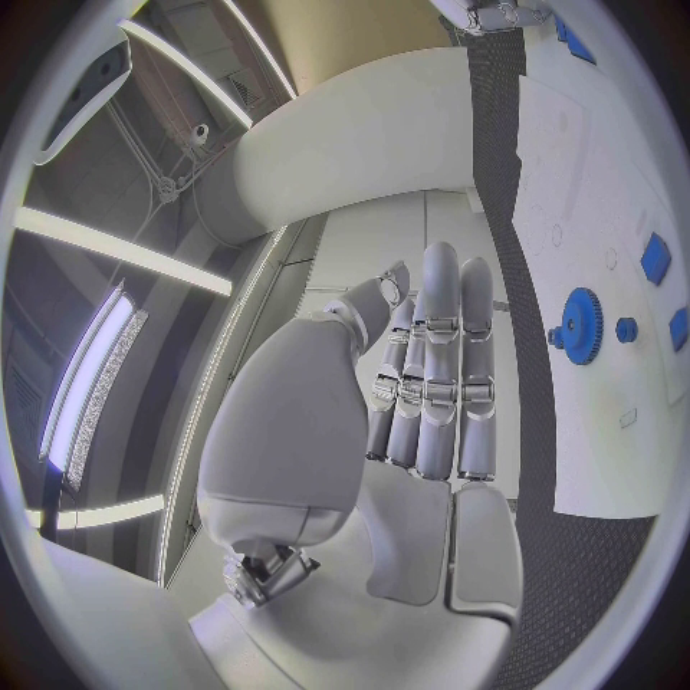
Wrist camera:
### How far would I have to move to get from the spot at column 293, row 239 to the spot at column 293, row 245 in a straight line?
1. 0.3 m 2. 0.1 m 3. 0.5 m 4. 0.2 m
2

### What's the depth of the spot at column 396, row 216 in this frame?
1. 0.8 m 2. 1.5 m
2

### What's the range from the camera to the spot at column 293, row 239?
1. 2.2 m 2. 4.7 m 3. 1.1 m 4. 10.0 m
1

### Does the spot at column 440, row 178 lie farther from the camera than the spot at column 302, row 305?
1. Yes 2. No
2

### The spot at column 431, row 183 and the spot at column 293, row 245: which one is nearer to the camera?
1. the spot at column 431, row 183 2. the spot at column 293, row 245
1

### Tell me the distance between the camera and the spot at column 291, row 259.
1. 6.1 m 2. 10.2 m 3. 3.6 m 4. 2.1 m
4

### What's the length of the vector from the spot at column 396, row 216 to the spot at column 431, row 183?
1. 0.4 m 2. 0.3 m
1

